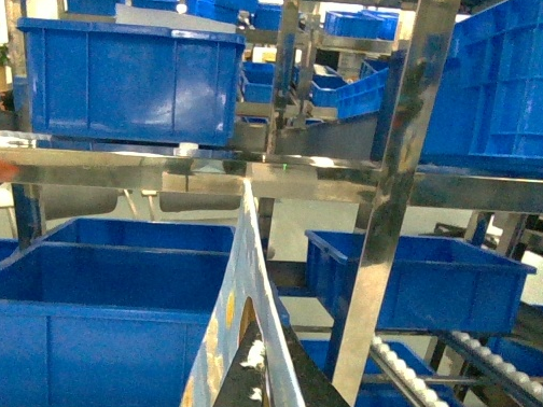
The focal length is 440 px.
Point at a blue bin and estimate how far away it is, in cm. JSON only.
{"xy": [177, 99], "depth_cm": 68.8}
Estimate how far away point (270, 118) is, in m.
1.053
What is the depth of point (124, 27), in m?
0.648
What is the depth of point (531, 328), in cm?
105.2
